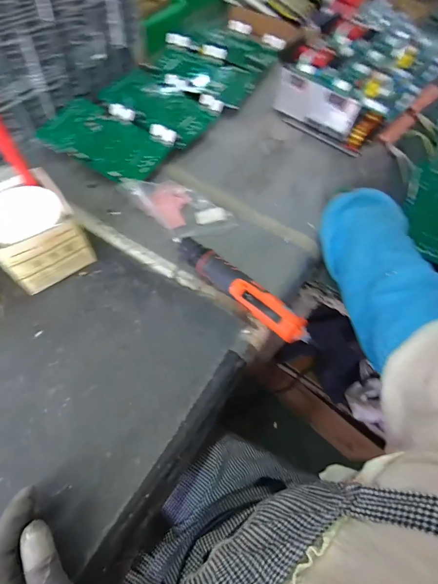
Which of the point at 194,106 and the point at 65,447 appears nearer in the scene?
the point at 65,447

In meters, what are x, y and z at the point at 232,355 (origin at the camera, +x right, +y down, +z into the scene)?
(0.020, 0.089, 0.454)

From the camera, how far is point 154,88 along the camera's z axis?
68.3cm

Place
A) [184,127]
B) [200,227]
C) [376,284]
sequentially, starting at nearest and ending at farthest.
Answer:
[376,284] < [200,227] < [184,127]

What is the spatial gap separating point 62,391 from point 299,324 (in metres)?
0.323

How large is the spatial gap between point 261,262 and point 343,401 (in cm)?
51.5

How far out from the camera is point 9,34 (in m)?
0.486

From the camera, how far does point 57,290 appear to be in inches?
19.24

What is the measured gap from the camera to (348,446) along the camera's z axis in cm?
106.4

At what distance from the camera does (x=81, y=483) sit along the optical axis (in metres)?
0.376

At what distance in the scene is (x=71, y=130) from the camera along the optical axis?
0.603m

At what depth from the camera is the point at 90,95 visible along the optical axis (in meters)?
0.643

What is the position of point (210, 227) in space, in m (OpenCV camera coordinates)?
(-0.014, -0.111, 0.557)

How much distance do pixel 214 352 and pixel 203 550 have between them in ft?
0.821

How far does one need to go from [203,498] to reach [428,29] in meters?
2.097

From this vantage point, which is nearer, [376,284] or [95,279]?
[376,284]

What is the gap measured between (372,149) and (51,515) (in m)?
0.815

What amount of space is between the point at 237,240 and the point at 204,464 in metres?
0.378

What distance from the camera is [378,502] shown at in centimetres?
24.0

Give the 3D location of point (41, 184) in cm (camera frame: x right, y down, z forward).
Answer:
(-24.6, -14.8, 44.5)

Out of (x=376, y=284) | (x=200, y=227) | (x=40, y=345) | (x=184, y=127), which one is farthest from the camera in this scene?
(x=184, y=127)

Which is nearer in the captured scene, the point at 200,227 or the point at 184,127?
the point at 200,227

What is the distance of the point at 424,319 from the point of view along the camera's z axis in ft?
1.073
